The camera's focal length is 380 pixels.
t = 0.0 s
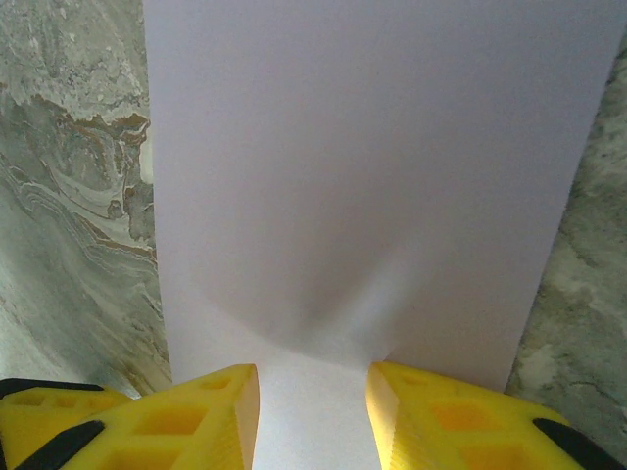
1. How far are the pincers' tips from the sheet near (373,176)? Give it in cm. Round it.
5
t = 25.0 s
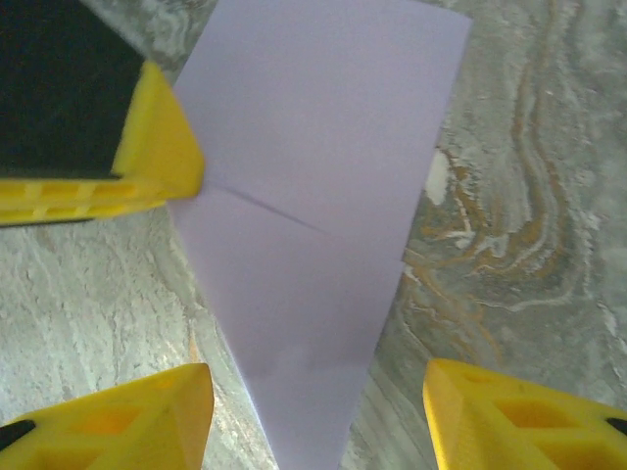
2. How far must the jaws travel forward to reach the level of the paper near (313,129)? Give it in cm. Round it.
9
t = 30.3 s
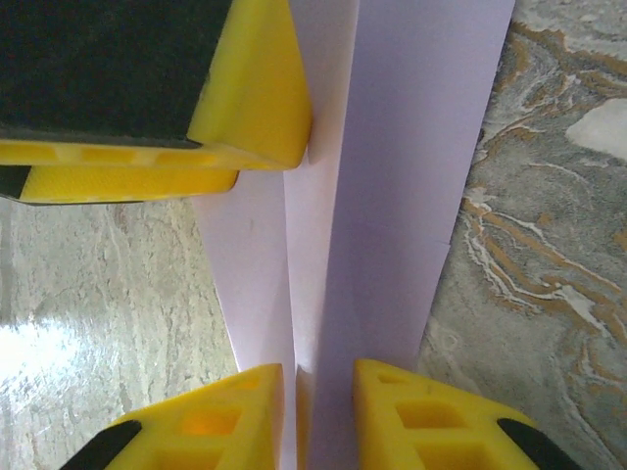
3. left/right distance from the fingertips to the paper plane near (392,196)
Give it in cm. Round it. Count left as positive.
-2
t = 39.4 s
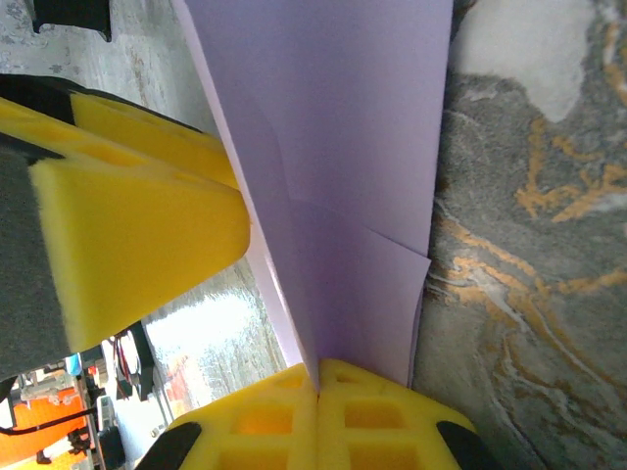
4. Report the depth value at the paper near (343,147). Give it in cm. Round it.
8
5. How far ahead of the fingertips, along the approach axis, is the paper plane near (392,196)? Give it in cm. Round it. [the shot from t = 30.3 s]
2
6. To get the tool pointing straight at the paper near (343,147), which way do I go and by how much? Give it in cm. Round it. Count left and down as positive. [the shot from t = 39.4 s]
(+0, -5)
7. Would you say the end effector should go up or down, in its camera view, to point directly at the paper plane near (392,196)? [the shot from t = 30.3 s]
up
